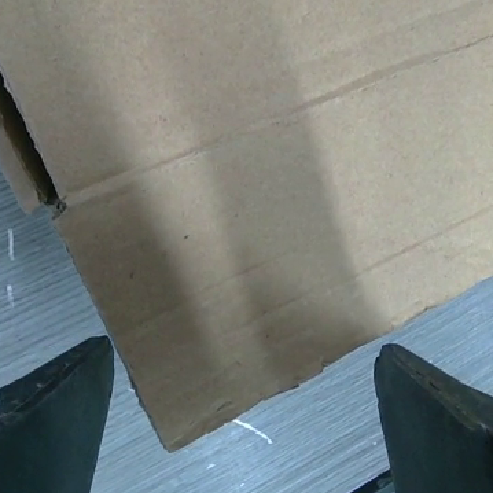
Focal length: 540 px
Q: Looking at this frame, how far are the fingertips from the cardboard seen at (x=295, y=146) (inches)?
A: 2.4
